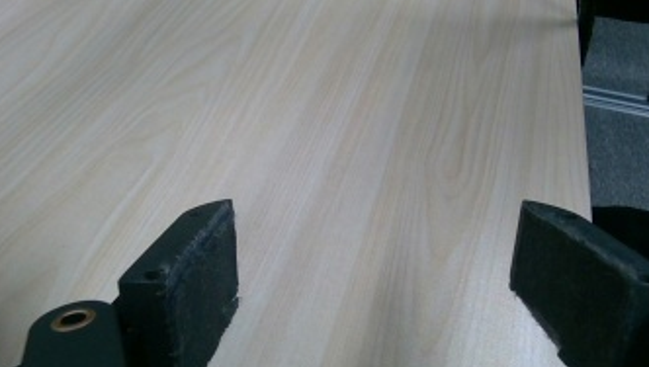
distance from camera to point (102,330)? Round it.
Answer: 6 centimeters
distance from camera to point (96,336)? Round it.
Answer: 6 centimeters
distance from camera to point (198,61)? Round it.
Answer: 30 centimeters
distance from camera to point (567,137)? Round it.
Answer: 24 centimeters
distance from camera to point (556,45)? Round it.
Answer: 30 centimeters
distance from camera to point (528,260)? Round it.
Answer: 9 centimeters
